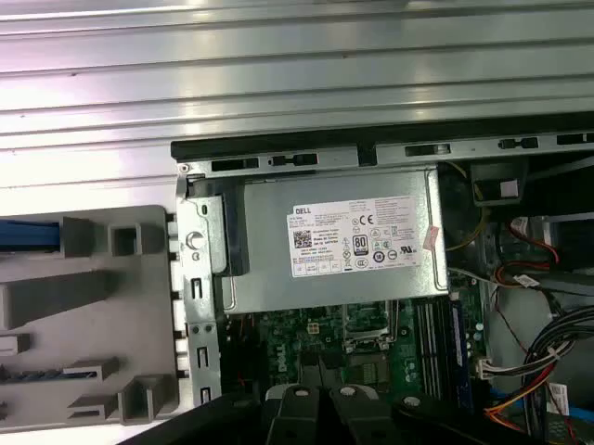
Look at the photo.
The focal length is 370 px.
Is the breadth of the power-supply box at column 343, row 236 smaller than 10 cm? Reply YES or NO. YES
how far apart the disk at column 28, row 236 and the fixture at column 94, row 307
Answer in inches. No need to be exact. 4 in
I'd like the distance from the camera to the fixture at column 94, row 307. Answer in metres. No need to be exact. 0.36 m
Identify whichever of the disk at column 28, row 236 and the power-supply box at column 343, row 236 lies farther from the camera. The disk
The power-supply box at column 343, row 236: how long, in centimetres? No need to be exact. 12 cm
